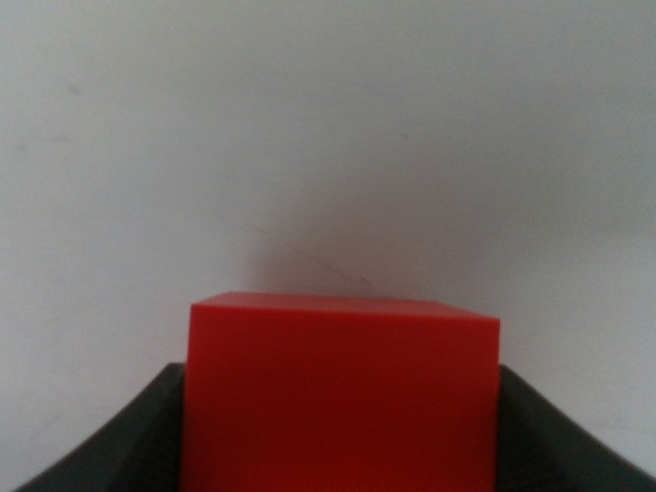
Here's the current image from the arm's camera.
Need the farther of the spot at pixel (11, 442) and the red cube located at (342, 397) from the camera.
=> the spot at pixel (11, 442)
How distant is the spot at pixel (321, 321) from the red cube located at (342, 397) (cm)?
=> about 1.3 cm
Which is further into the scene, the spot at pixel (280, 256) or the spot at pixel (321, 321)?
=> the spot at pixel (280, 256)
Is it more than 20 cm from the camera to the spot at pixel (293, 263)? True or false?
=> false
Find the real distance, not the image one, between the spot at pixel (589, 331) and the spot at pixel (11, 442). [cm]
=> about 14.4 cm
